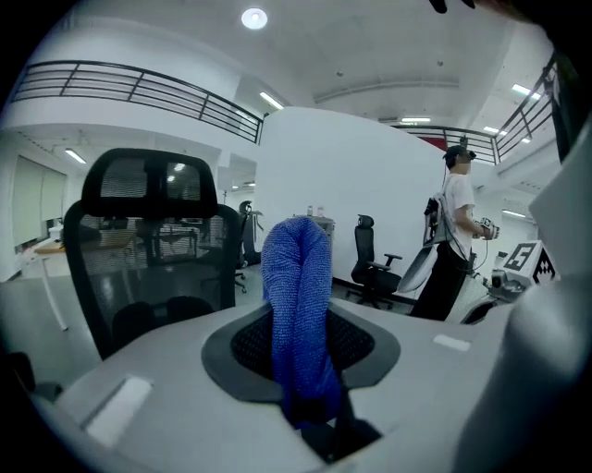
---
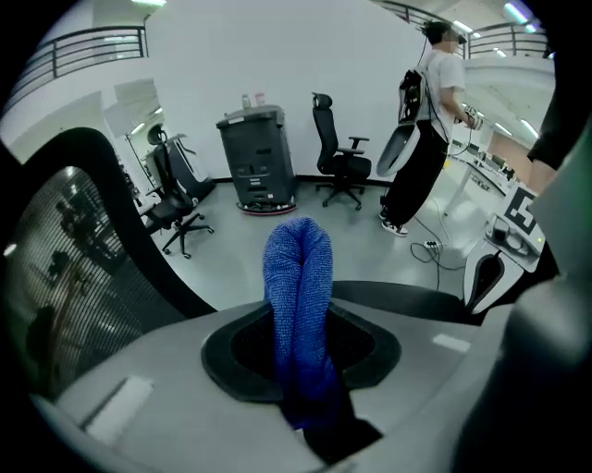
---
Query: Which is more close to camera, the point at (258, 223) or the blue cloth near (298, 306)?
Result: The nearer to the camera, of the point at (258, 223) and the blue cloth near (298, 306), is the blue cloth near (298, 306).
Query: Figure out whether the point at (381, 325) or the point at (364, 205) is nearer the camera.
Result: Of the point at (364, 205) and the point at (381, 325), the one in front from the camera's view is the point at (381, 325).
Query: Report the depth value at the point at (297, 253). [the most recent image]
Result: As far as I can tell, the point at (297, 253) is 3.7 inches from the camera.
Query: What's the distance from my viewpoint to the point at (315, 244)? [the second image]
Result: The point at (315, 244) has a depth from the camera of 3.8 inches.
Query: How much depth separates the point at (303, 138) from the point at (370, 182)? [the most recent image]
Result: The depth gap between the point at (303, 138) and the farther point at (370, 182) is 10.0 inches.
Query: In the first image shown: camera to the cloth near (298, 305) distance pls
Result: The range from the camera to the cloth near (298, 305) is 3.5 inches.
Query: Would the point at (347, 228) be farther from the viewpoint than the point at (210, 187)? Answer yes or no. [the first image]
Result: Yes.
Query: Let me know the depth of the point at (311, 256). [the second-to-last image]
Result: The picture puts the point at (311, 256) at a depth of 4.0 inches.
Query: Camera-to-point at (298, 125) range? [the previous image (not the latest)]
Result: Measured from the camera, the point at (298, 125) is 93.9 inches away.
